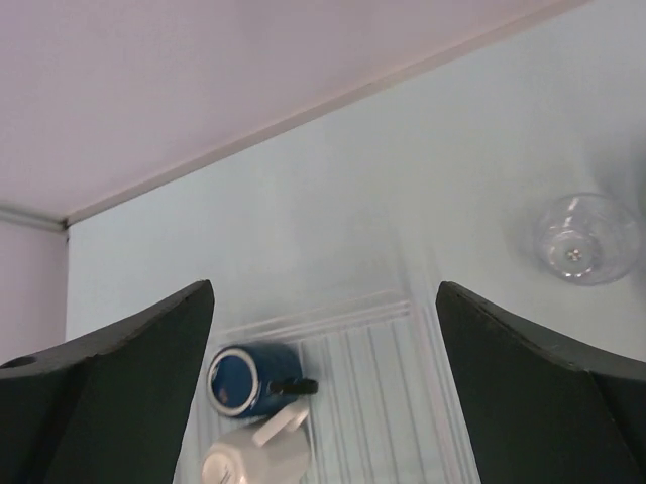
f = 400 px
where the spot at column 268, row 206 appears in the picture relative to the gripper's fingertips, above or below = above
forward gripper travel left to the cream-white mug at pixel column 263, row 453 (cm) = 0.7
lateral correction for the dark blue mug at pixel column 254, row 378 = left
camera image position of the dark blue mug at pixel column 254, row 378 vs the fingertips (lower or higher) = lower
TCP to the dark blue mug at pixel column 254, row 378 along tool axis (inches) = 3.0
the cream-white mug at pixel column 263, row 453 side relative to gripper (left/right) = left
